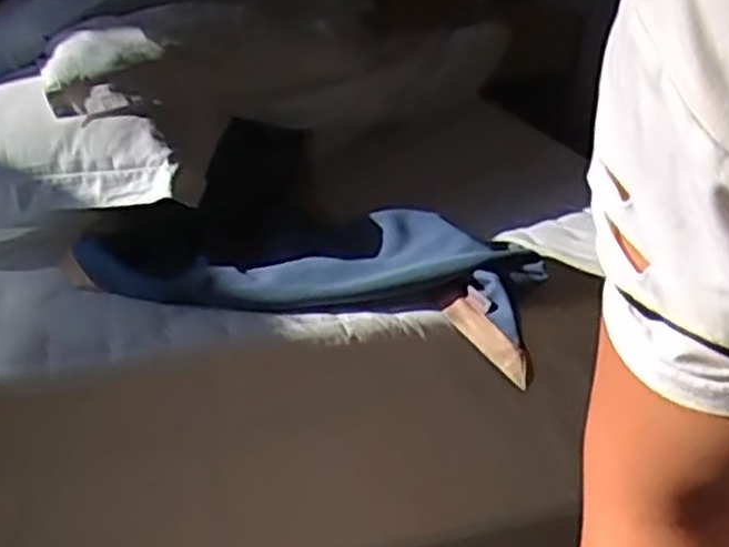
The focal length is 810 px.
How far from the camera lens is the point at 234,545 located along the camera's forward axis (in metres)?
0.947

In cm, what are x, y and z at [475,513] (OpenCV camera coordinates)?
(14.2, 30.8, 104.8)

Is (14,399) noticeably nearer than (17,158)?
Yes

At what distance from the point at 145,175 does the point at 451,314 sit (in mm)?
411

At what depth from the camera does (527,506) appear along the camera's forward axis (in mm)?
1069

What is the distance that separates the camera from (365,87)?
52.26 inches

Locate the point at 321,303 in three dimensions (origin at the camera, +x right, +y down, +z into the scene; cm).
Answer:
(-5.1, 3.5, 94.4)

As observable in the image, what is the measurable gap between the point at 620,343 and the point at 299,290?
69.1 centimetres

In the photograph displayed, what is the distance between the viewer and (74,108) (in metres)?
1.038

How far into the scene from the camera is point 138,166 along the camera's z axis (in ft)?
3.257

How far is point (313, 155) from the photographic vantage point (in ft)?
4.291

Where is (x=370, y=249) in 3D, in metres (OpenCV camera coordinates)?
(0.007, -0.031, 1.040)

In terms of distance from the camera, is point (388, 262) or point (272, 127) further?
point (272, 127)

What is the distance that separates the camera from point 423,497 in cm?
99.8

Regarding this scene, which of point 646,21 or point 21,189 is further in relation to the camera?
point 21,189

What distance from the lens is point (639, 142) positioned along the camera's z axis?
0.744 ft

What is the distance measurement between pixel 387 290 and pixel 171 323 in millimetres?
254

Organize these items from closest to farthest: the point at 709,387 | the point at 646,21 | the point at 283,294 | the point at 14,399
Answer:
the point at 646,21 < the point at 709,387 < the point at 14,399 < the point at 283,294

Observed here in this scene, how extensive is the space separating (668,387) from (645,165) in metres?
0.080

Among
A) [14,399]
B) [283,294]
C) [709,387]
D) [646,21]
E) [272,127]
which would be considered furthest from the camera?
[272,127]

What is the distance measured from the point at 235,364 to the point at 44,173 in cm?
40.1

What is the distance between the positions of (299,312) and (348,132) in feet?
1.703

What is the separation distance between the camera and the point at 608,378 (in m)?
0.314
